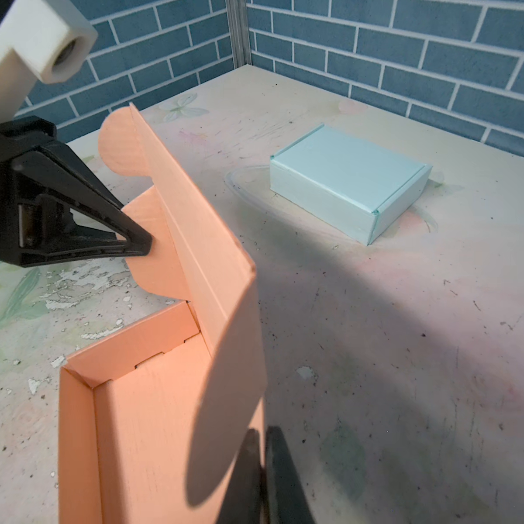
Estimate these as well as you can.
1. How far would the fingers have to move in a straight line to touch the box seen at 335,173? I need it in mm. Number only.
298
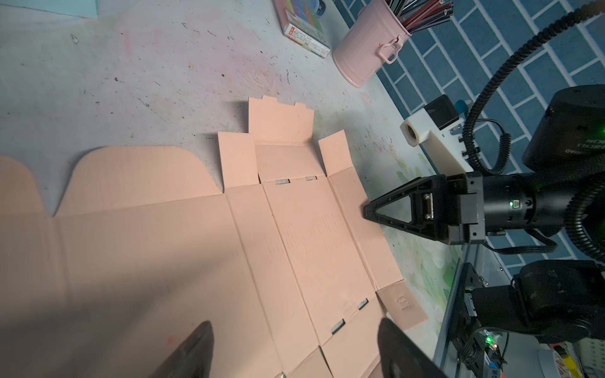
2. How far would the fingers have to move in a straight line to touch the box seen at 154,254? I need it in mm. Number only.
107
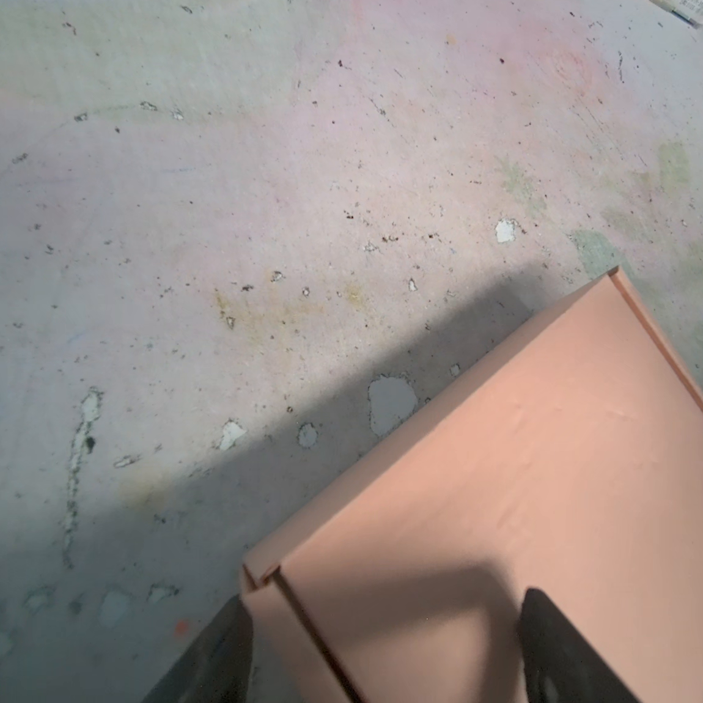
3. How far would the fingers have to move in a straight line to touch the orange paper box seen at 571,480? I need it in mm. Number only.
63
